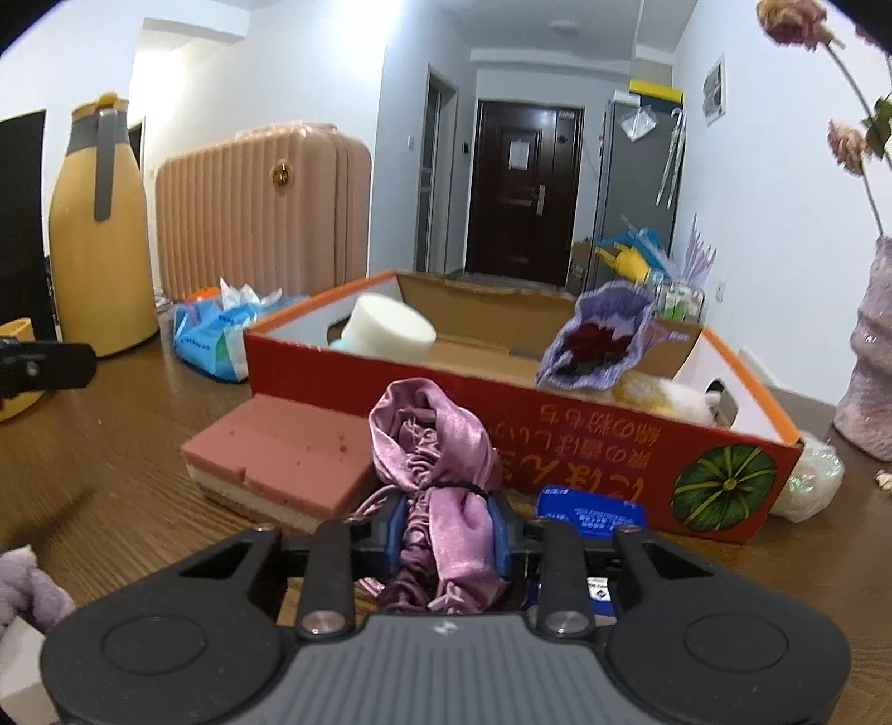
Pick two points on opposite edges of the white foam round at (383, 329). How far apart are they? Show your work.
Real span ~ 5.8 cm
Edge pixels: (349, 318), (431, 346)
Span in pixels = sqrt((431 - 349)**2 + (346 - 318)**2) = 87 px
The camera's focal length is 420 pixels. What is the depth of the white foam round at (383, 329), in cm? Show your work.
Distance from the camera = focal length * real span / span in pixels = 420 * 5.8 / 87 = 28.0 cm
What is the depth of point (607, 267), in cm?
256.7
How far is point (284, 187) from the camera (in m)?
0.384
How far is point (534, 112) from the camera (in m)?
3.625
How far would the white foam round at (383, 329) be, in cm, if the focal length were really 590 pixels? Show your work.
Distance from the camera = focal length * real span / span in pixels = 590 * 5.8 / 87 = 39.3 cm
